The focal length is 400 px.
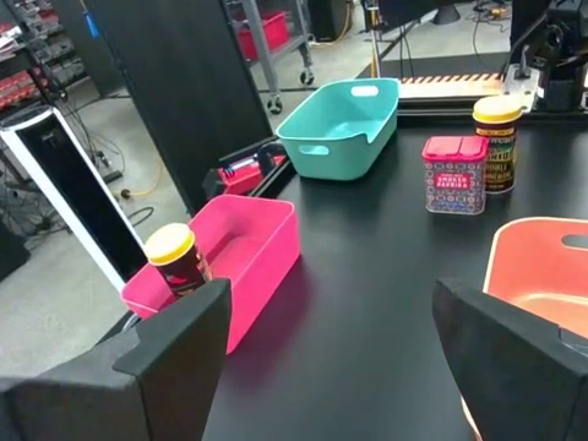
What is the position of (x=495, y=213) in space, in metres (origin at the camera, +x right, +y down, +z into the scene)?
(0.234, -0.008, 0.458)

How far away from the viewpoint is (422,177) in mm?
552

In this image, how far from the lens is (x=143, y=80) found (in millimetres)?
1562

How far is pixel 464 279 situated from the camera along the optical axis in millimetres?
396

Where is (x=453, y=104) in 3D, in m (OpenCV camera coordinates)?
(0.274, -0.198, 0.676)

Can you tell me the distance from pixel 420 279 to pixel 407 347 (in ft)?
0.269

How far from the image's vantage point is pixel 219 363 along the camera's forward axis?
0.314 ft

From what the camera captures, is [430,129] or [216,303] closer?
[216,303]

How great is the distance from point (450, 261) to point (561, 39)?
0.336m

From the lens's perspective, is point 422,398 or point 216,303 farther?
point 422,398

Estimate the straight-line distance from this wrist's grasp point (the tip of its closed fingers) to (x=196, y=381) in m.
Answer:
0.044

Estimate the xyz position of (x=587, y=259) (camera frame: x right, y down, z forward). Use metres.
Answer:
(0.243, 0.032, 0.324)

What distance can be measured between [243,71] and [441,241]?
5.372 feet

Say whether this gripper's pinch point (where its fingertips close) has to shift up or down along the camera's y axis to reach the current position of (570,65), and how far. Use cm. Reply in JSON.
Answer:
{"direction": "up", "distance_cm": 22.9}

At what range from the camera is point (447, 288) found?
9.8cm

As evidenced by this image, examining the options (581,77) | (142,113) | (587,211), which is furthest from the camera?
(142,113)

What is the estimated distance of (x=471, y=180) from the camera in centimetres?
44.2

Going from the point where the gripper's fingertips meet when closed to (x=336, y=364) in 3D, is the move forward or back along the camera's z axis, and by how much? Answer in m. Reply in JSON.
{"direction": "forward", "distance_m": 0.250}

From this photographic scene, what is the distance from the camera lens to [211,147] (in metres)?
1.864

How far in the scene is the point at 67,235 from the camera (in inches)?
99.75

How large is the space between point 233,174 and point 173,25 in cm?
63.1

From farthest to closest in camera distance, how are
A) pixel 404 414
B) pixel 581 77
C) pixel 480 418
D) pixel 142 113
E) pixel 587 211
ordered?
1. pixel 142 113
2. pixel 581 77
3. pixel 587 211
4. pixel 404 414
5. pixel 480 418

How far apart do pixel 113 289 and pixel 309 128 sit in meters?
1.653

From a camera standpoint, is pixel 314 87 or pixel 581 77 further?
pixel 314 87

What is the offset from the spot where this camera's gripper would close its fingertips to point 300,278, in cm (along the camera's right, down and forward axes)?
(-0.3, 4.7, 34.8)

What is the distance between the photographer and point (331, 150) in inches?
21.65

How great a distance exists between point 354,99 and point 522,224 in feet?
1.445
